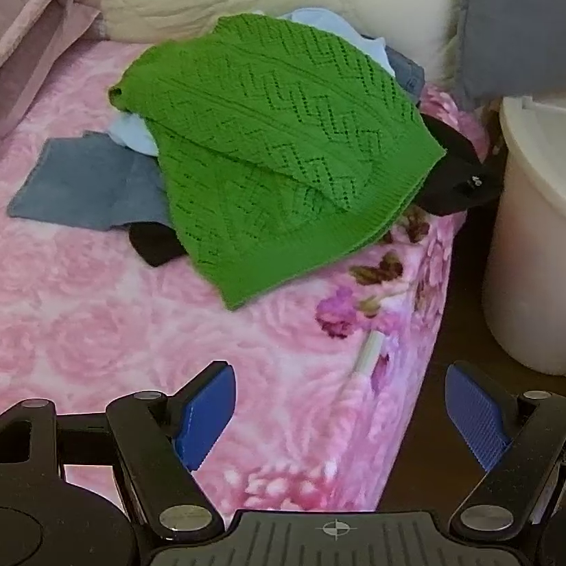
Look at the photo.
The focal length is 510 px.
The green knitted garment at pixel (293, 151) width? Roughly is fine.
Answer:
approx. 30 centimeters
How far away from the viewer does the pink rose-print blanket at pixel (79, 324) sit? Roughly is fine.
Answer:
approx. 57 centimeters
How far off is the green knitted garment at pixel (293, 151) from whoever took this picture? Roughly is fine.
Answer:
approx. 54 centimeters
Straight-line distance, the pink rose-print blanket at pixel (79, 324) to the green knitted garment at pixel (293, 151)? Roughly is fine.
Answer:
approx. 34 centimeters
